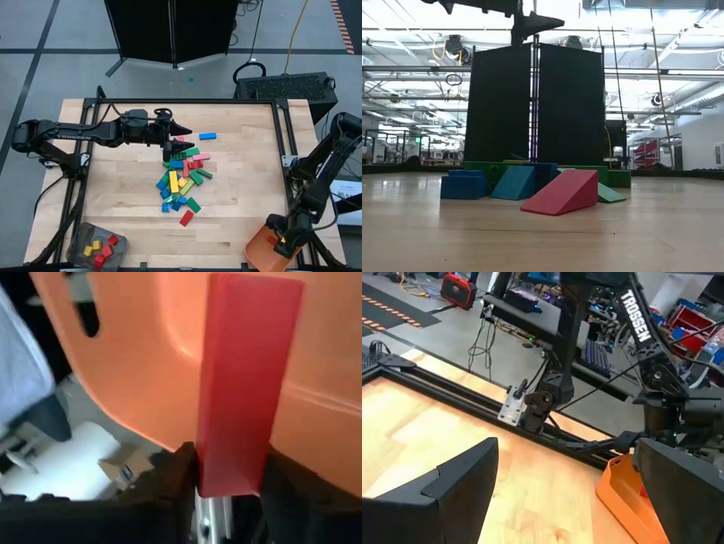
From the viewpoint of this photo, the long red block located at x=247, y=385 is 7.7 centimeters away.
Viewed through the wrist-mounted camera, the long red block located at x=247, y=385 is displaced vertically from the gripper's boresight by 3.6 centimeters up.
